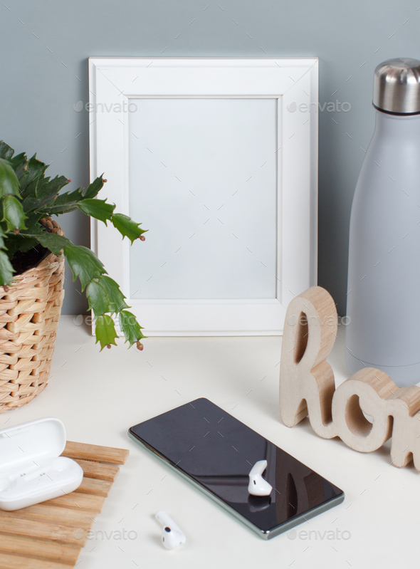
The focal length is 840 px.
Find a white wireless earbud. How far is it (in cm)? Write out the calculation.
Position in the image: (170, 531)
Opposite edges: (159, 510), (177, 546)
Size in pixels = √((177 − 159)² + (546 − 510)²) = 40 px
Real size ≈ 2.6 cm
Distance = focal length × real size / size in pixels = 840 × 2.6 / 40 = 54.6 cm
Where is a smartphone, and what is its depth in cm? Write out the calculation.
Position in the image: (233, 462)
Opposite edges: (149, 419), (322, 511)
Size in pixels = √((322 − 149)² + (511 − 419)²) = 196 px
Real size ≈ 13.8 cm
Distance = focal length × real size / size in pixels = 840 × 13.8 / 196 = 59.1 cm
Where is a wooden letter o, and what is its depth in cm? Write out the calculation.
Position in the image: (366, 401)
Opposite edges: (360, 451), (366, 367)
Size in pixels = √((366 − 360)² + (451 − 367)²) = 84 px
Real size ≈ 6.0 cm
Distance = focal length × real size / size in pixels = 840 × 6.0 / 84 = 60.0 cm
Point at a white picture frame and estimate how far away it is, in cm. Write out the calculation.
Position in the image: (287, 189)
Opposite edges: (186, 59), (244, 332)
Size in pixels = √((244 − 186)² + (332 − 59)²) = 279 px
Real size ≈ 25.5 cm
Distance = focal length × real size / size in pixels = 840 × 25.5 / 279 = 76.8 cm
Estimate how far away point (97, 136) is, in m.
0.764
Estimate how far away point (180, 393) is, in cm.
69.2
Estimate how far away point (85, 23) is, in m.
0.757
